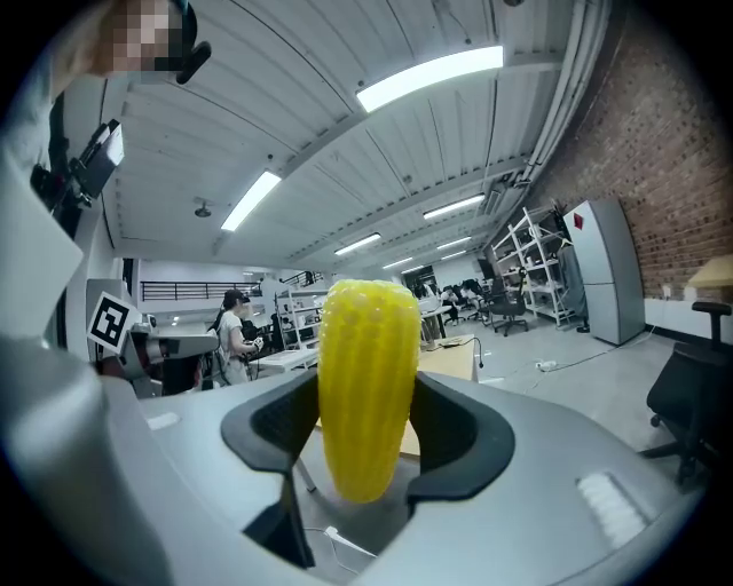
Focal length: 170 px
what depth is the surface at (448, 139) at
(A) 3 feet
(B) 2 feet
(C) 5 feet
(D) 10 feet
(C) 5 feet
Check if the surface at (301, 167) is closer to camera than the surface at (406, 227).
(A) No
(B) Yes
(B) Yes
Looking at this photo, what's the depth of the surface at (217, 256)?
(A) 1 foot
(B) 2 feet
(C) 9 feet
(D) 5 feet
(C) 9 feet
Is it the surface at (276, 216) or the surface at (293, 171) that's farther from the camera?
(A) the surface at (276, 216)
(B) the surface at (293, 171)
(A) the surface at (276, 216)
